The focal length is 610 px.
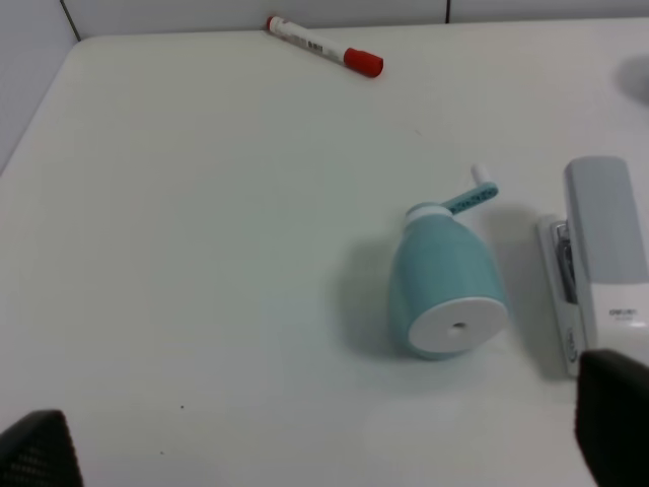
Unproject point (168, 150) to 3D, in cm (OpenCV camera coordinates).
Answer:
(-13.9, -8.1, 55.6)

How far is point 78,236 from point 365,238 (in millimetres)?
228

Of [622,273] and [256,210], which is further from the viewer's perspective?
[256,210]

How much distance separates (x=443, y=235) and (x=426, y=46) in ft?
1.10

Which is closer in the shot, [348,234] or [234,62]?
[348,234]

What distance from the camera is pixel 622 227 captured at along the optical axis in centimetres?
36.9

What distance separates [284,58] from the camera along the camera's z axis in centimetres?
63.7

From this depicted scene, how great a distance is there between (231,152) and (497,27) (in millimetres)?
311

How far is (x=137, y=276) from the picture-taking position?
462 millimetres

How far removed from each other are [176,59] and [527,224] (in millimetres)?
402

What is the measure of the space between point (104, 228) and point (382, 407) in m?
0.27

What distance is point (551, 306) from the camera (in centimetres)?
41.5

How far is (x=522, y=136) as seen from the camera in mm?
530

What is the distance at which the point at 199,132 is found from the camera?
570 mm

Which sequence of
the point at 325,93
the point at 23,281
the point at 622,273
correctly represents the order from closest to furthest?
the point at 622,273 → the point at 23,281 → the point at 325,93

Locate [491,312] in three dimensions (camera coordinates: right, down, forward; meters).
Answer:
(0.095, 0.041, 0.351)

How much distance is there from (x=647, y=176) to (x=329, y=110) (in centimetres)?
27.3

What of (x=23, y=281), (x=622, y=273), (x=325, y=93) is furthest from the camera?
(x=325, y=93)

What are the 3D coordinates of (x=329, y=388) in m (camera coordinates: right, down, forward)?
(0.003, 0.093, 0.388)

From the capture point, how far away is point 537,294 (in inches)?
16.62

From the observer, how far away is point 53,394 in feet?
1.32

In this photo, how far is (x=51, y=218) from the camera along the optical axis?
51.1 cm
